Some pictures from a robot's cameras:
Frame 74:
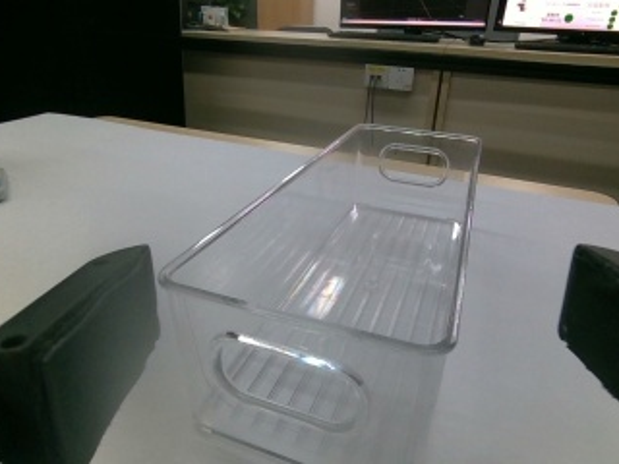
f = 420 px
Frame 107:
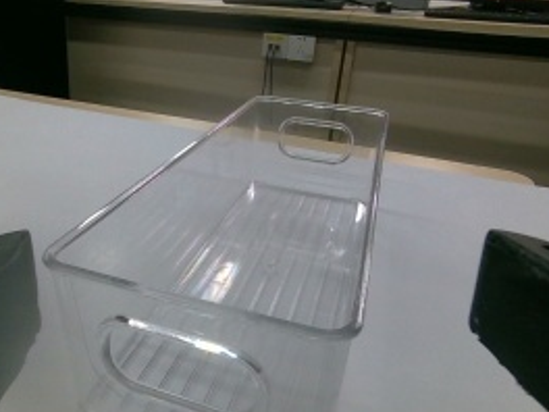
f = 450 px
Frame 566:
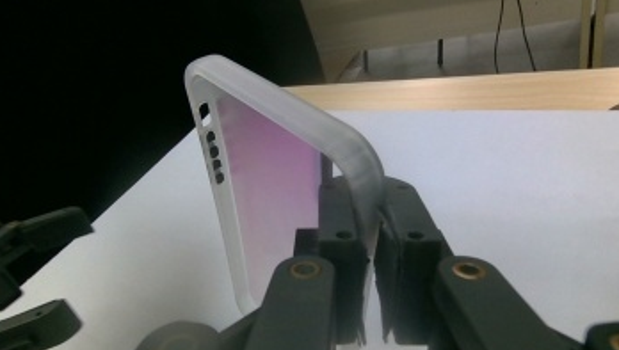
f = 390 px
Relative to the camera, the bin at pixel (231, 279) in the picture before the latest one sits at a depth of 260 millimetres.
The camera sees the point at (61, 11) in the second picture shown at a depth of 1268 millimetres.
